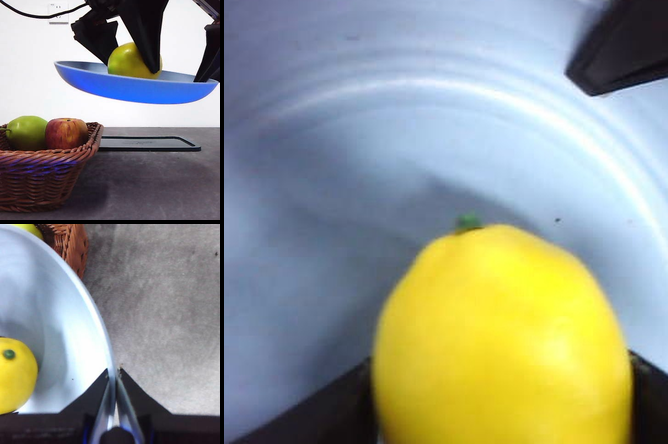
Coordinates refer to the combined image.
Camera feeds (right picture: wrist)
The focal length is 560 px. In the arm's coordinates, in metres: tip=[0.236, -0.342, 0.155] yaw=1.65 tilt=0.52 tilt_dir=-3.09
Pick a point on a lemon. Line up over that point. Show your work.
Lemon: pixel (501, 387)
Where the gripper would land: (503, 370)
Error right in the image ~ -0.001 m
Error up in the image ~ -0.001 m
Image right, in the arm's axes = (cos(yaw), sin(yaw)) = (cos(1.65), sin(1.65)) = (-0.079, 0.997)
Image up, in the arm's axes = (-sin(yaw), cos(yaw)) = (-0.997, -0.079)
Move = error right * image right + error up * image up = -0.001 * (-0.079, 0.997) + (-0.001) * (-0.997, -0.079) = (0.001, -0.001) m
Target = tip + move = (0.236, -0.342) + (0.001, -0.001) = (0.237, -0.343) m
Distance to move = sqrt(0.001**2 + (-0.001)**2) = 0.001 m
Already lined up (within 0.02 m)? 0.001 < 0.02, so yes
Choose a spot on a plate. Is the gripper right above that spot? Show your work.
Plate: pixel (274, 208)
Where the gripper would land: (503, 370)
Error right in the image ~ -0.066 m
Error up in the image ~ 0.046 m
Image right, in the arm's axes = (cos(yaw), sin(yaw)) = (cos(1.65), sin(1.65)) = (-0.079, 0.997)
Image up, in the arm's axes = (-sin(yaw), cos(yaw)) = (-0.997, -0.079)
Move = error right * image right + error up * image up = -0.066 * (-0.079, 0.997) + 0.046 * (-0.997, -0.079) = (-0.041, -0.069) m
Target = tip + move = (0.236, -0.342) + (-0.041, -0.069) = (0.195, -0.411) m
Distance to move = sqrt((-0.041)**2 + (-0.069)**2) = 0.080 m
Lined up (within 0.02 m)? 0.080 >= 0.02, so no
